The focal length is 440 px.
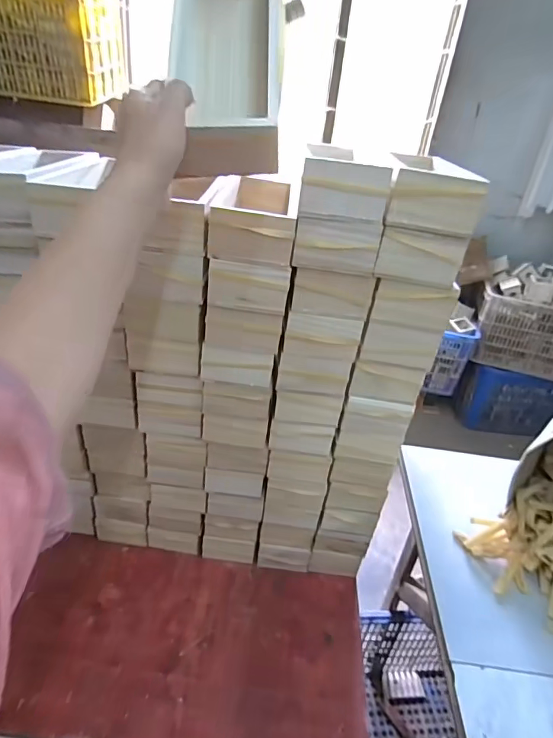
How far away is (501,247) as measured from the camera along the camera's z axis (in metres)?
2.03

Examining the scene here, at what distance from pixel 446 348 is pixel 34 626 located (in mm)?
1663

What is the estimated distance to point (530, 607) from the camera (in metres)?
0.61

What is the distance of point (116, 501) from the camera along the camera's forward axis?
0.84 meters

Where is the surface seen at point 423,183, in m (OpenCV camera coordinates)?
(0.163, -0.205, 0.488)

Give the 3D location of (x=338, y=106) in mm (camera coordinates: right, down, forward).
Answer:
(262, -1111, 1866)

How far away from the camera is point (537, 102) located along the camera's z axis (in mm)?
1743

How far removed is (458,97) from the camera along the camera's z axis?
181.2cm

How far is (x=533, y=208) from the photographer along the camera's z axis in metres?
1.90

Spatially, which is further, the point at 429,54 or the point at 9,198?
the point at 429,54

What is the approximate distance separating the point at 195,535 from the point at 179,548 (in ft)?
0.19

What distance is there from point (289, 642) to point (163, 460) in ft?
1.28

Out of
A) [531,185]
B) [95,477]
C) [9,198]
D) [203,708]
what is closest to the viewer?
[9,198]

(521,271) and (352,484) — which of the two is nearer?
(352,484)

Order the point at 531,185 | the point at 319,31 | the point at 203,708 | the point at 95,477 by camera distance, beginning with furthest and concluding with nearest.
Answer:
the point at 531,185 > the point at 319,31 > the point at 95,477 > the point at 203,708

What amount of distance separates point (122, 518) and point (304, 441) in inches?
16.47

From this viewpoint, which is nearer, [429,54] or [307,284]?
[307,284]

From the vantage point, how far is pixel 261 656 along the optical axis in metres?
0.74

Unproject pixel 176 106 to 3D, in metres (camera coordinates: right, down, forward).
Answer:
(-0.081, -0.211, 0.355)

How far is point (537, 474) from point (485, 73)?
5.769 ft

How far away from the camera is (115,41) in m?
1.66

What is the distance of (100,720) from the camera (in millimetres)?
638

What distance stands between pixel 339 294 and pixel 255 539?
1.755 feet
